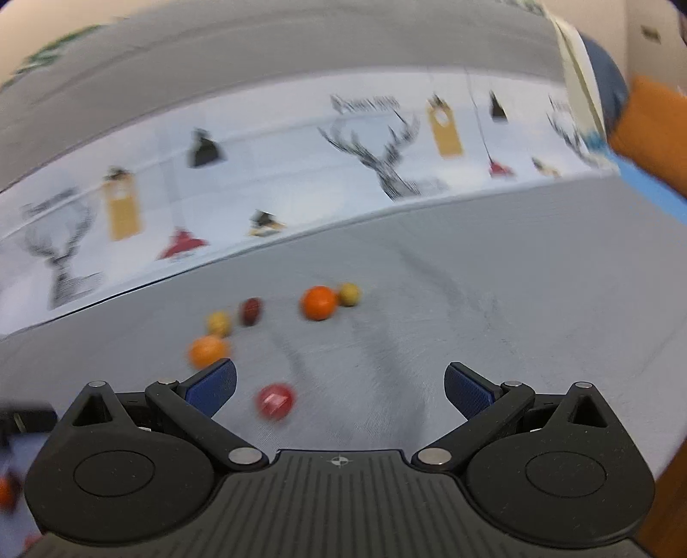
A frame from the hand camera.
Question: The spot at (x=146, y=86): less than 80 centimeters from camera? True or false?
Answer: True

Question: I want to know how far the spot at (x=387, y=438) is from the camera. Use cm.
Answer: The depth is 22.8 centimeters.

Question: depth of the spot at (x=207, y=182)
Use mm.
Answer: I'd say 479 millimeters.

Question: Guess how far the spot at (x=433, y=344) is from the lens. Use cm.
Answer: 29.2 centimeters.

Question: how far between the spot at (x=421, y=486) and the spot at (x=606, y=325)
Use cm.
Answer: It's about 36.3 centimeters.

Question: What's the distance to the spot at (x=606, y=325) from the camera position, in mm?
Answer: Roughly 271 millimeters.

